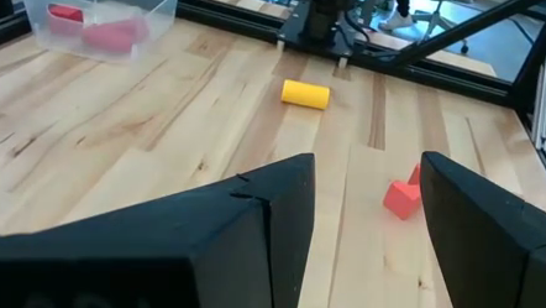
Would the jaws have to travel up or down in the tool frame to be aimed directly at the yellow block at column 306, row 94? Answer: down
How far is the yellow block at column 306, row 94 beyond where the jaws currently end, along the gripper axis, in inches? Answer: 15.8 inches
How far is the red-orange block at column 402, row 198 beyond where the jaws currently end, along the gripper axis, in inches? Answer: 9.7 inches
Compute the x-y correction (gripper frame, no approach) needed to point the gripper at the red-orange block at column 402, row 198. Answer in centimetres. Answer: 6.0 centimetres to the right; 17.3 centimetres down
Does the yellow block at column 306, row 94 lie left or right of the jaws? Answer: left
